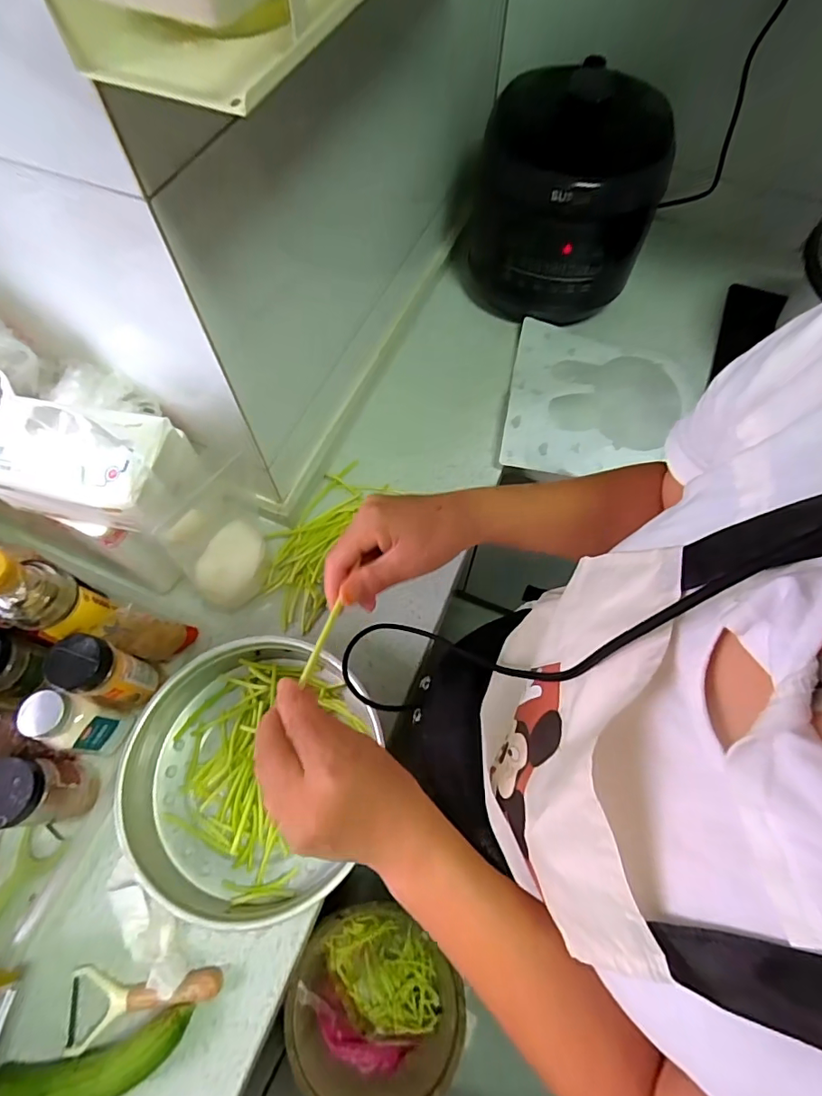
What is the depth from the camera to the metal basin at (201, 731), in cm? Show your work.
Opposite edges: (248, 638), (248, 930)
True size across the view ≈ 30.4 cm
Apparent size = 930 - 638 = 292 px
Focal length ≈ 500 px
Distance from the camera = focal length · true size / apparent size = 500 · 30.4 / 292 = 52.1 cm
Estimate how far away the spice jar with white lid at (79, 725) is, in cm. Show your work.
Opposite edges: (19, 704), (120, 744)
True size across the view ≈ 11.2 cm
Apparent size = √((120 - 19)² + (744 - 704)²) = 109 px
Distance from the camera = focal length · true size / apparent size = 500 · 11.2 / 109 = 51.4 cm
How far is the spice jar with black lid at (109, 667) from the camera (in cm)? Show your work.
Opposite edges: (48, 652), (156, 692)
True size across the view ≈ 11.9 cm
Apparent size = √((156 - 48)² + (692 - 652)²) = 115 px
Distance from the camera = focal length · true size / apparent size = 500 · 11.9 / 115 = 51.7 cm
